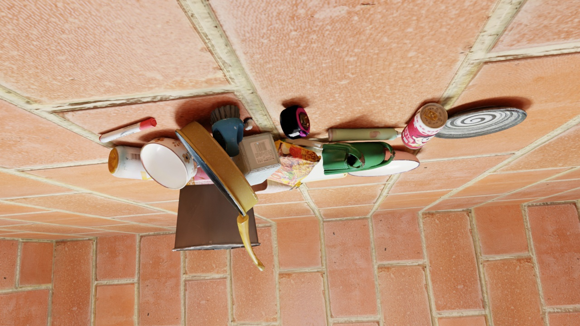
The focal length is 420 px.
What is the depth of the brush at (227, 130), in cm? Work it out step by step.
Edges: (224, 105), (232, 157)
Physical size across the line of sight ≈ 9.2 cm
Apparent size = √((232 - 224)² + (157 - 105)²) = 53 px
Depth = focal length × physical size / apparent size = 420 × 9.2 / 53 = 72.9 cm
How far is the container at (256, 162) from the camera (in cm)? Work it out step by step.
Edges: (244, 137), (271, 175)
Physical size across the line of sight ≈ 9.8 cm
Apparent size = √((271 - 244)² + (175 - 137)²) = 47 px
Depth = focal length × physical size / apparent size = 420 × 9.8 / 47 = 87.6 cm
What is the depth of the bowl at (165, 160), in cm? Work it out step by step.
Edges: (151, 140), (183, 187)
Physical size across the line of sight ≈ 11.7 cm
Apparent size = √((183 - 151)² + (187 - 140)²) = 57 px
Depth = focal length × physical size / apparent size = 420 × 11.7 / 57 = 86.2 cm
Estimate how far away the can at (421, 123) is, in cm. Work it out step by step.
Edges: (403, 143), (443, 107)
Physical size across the line of sight ≈ 10.3 cm
Apparent size = √((443 - 403)² + (143 - 107)²) = 54 px
Depth = focal length × physical size / apparent size = 420 × 10.3 / 54 = 80.1 cm
